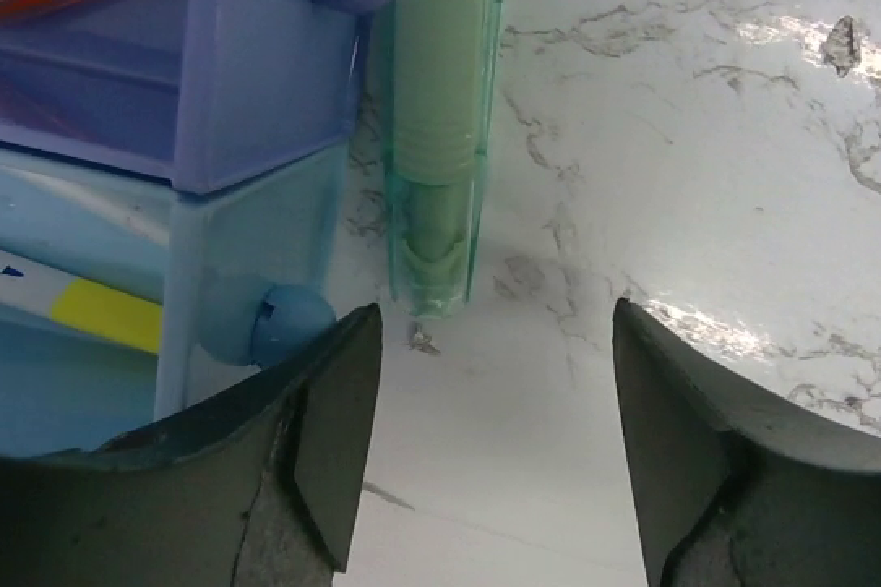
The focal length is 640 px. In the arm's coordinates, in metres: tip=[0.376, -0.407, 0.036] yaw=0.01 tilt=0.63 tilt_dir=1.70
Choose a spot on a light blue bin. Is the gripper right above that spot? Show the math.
Light blue bin: pixel (55, 389)
Going straight down, the gripper lands at: (502, 290)
Offset right in the picture ≈ -0.106 m
Offset up in the picture ≈ -0.018 m
Picture right, in the arm's axes = (cos(yaw), sin(yaw)) = (cos(0.01), sin(0.01)) = (1.000, 0.010)
Picture up, in the arm's axes = (-sin(yaw), cos(yaw)) = (-0.010, 1.000)
Move = offset right * picture right + offset up * picture up = -0.106 * (1.000, 0.010) + (-0.018) * (-0.010, 1.000) = (-0.106, -0.019) m
New position = tip + move = (0.376, -0.407) + (-0.106, -0.019) = (0.270, -0.426) m
Distance to move = sqrt((-0.106)^2 + (-0.019)^2) = 0.108 m
Lined up (within 0.02 m)? 0.108 >= 0.02, so no
